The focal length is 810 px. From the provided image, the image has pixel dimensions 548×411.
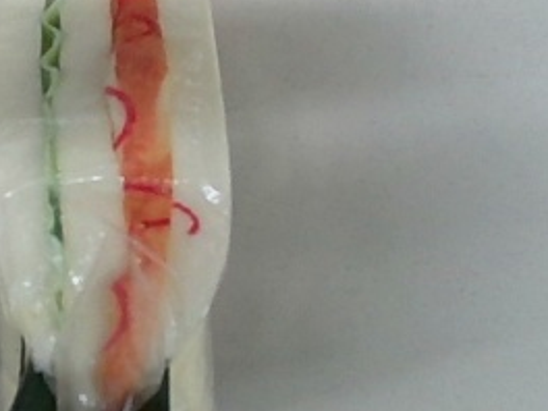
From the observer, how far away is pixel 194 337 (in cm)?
14.5

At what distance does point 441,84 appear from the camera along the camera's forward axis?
9.57 inches

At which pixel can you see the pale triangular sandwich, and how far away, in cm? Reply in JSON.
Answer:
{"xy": [106, 165], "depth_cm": 15.2}

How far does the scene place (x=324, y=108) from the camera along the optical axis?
0.237 m

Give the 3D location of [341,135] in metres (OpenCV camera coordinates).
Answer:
(0.019, -0.021, 0.241)

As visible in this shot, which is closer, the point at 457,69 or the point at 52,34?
the point at 52,34

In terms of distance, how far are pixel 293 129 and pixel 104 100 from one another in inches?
3.44

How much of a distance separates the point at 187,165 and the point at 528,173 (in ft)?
0.467

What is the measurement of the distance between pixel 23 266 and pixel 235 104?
0.102 meters

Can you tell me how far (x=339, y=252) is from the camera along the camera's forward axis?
0.834ft

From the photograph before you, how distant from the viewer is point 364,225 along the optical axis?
9.96 inches

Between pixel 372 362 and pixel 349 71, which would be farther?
pixel 372 362

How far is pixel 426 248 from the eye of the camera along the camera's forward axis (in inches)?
10.26

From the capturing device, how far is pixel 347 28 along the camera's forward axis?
0.230 metres

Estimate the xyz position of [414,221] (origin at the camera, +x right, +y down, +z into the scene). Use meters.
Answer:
(0.042, 0.004, 0.257)

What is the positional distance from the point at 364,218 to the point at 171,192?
11.3cm

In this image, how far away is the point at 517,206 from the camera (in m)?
0.263

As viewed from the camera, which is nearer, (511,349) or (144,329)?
(144,329)
